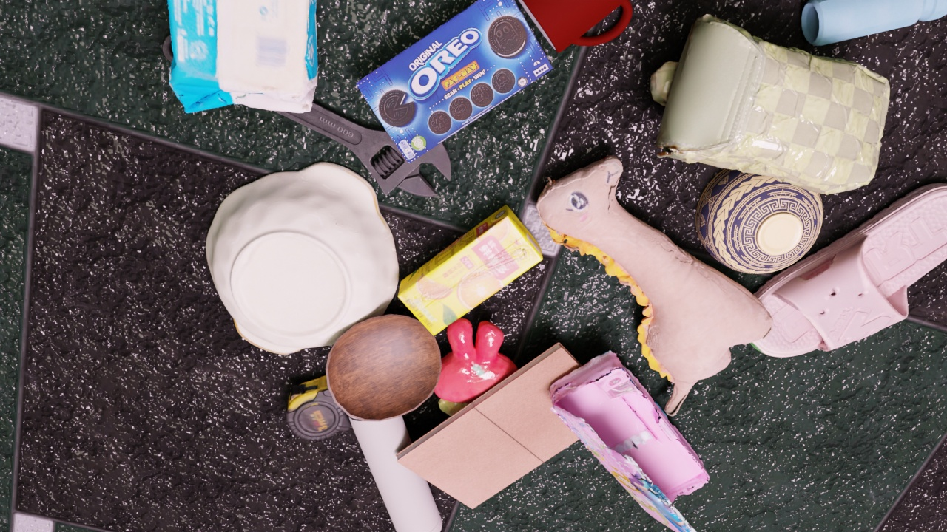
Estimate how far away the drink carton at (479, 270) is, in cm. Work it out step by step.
Endpoints: (411, 313), (527, 229)
Actual size ~ 13.8 cm
Apparent size = sqrt((527 - 411)**2 + (313 - 229)**2) = 143 px
Focal length ~ 680 px
Depth = focal length * actual size / apparent size = 680 * 13.8 / 143 = 65.6 cm
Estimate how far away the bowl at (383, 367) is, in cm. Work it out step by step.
Endpoints: (326, 367), (441, 367)
Actual size ~ 11.4 cm
Apparent size = 441 - 326 = 115 px
Depth = focal length * actual size / apparent size = 680 * 11.4 / 115 = 67.4 cm
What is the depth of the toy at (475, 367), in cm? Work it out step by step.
Endpoints: (434, 388), (503, 339)
Actual size ~ 8.7 cm
Apparent size = sqrt((503 - 434)**2 + (388 - 339)**2) = 85 px
Depth = focal length * actual size / apparent size = 680 * 8.7 / 85 = 69.6 cm
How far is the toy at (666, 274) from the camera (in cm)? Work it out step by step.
Endpoints: (589, 164), (722, 369)
Actual size ~ 23.8 cm
Apparent size = sqrt((722 - 589)**2 + (369 - 164)**2) = 244 px
Depth = focal length * actual size / apparent size = 680 * 23.8 / 244 = 66.3 cm
